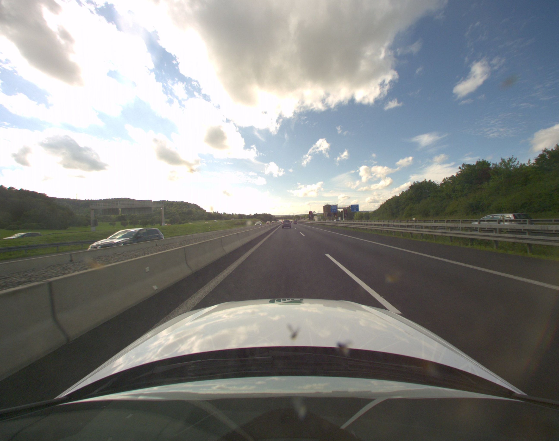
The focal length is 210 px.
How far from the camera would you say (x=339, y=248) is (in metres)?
11.1

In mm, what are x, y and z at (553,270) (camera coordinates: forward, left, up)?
(5775, -7453, -1396)

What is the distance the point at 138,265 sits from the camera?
4337 mm

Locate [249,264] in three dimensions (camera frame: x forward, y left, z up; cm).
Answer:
(740, 120, -157)

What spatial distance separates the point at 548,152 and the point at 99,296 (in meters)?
51.8

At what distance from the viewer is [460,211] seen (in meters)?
42.4

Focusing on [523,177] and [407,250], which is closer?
[407,250]

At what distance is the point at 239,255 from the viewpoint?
30.8ft

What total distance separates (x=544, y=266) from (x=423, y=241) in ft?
24.1

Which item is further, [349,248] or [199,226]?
[199,226]

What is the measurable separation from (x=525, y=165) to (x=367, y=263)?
48.0 m

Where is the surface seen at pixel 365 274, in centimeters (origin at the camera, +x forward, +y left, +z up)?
(576, -225, -151)

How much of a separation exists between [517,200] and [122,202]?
3421 inches

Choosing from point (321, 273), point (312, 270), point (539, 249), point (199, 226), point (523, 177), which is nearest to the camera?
point (321, 273)

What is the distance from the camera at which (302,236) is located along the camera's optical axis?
19.2 m

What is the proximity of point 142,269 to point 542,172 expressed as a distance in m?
50.9

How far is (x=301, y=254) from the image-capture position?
9270 mm

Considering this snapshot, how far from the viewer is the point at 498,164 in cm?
3896

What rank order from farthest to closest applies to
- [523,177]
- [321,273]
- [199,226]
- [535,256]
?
[199,226] → [523,177] → [535,256] → [321,273]

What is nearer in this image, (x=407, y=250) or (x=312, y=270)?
(x=312, y=270)

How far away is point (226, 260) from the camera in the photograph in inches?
326

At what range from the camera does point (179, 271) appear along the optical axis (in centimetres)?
565

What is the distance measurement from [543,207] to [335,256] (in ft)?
117
